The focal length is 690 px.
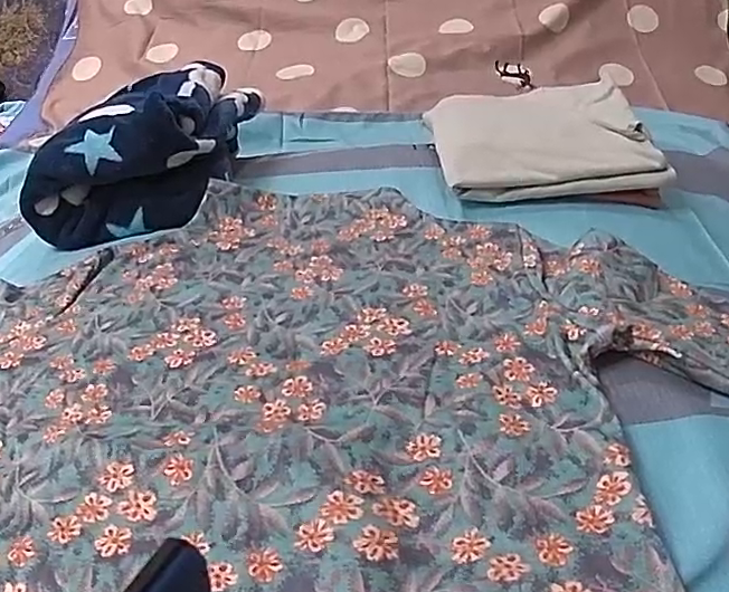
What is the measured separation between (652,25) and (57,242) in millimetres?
1191

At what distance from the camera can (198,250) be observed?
1.891ft

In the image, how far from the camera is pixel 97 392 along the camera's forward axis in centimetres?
41.8

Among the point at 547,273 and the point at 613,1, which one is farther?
the point at 613,1

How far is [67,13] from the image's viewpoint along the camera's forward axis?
1.384m

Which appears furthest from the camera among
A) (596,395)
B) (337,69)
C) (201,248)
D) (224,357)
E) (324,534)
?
(337,69)

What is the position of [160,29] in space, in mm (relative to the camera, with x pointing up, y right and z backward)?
(565, -449, -1346)

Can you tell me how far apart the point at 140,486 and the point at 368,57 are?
101.6 cm

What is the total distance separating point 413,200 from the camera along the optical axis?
64.0 centimetres

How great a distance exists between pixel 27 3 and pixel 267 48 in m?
0.670

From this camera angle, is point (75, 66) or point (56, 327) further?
point (75, 66)

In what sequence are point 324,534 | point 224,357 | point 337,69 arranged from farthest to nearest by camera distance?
point 337,69, point 224,357, point 324,534

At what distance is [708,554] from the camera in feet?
0.929

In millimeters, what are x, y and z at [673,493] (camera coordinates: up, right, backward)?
(-101, 156, -315)

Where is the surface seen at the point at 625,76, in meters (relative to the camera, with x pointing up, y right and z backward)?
(0.428, 0.480, -1.192)

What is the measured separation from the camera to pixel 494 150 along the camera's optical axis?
0.644 m

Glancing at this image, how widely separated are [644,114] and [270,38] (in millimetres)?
731

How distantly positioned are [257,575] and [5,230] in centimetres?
71.7

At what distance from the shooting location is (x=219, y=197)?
2.046 feet

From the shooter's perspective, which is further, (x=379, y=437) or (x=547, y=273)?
(x=547, y=273)

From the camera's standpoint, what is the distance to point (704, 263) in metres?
0.552

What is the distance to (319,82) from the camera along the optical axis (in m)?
1.147

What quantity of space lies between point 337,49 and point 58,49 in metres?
0.666
